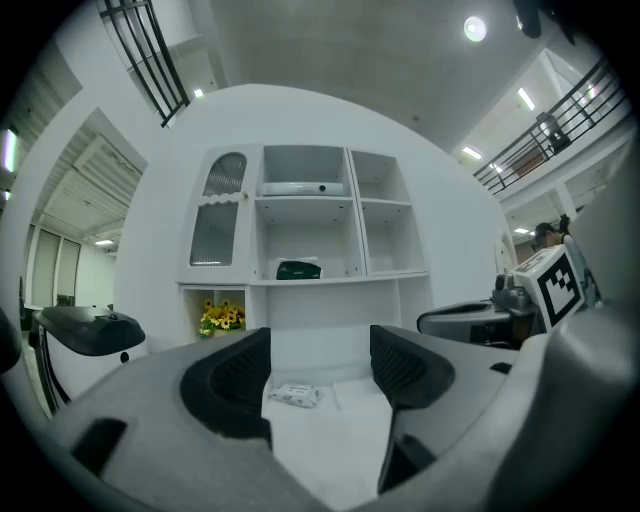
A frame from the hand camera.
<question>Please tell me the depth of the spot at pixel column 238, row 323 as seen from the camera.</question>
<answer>48.7cm</answer>
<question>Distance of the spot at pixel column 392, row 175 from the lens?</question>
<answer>72.9cm</answer>
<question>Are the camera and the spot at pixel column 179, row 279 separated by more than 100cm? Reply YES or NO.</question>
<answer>NO</answer>
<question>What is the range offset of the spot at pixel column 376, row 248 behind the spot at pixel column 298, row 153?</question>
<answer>14.3cm</answer>
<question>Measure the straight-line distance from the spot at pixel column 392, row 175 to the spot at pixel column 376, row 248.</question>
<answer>42.0cm</answer>
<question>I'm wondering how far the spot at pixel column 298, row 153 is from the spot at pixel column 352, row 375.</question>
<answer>114.0cm</answer>
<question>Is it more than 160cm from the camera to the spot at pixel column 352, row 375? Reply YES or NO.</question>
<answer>NO</answer>
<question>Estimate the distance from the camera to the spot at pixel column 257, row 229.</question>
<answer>57.6cm</answer>
